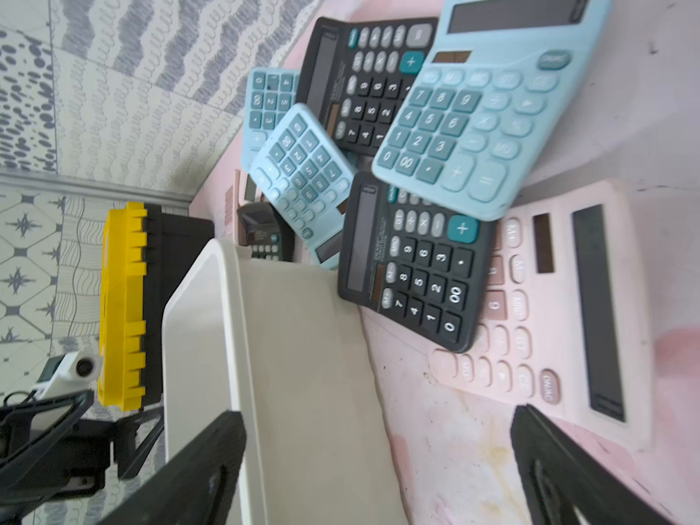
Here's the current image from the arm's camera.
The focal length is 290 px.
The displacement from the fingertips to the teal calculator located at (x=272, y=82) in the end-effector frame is 13 cm to the left, 10 cm up and 34 cm forward.
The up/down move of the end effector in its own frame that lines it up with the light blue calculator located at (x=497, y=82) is 10 cm up.
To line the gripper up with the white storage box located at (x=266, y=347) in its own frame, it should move 8 cm to the left and 7 cm down.
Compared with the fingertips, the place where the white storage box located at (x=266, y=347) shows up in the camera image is higher.
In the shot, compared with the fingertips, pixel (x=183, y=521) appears lower.
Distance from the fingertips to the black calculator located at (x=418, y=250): 15 cm.
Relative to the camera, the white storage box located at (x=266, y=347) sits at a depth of 22 cm.
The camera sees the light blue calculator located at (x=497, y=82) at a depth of 20 cm.
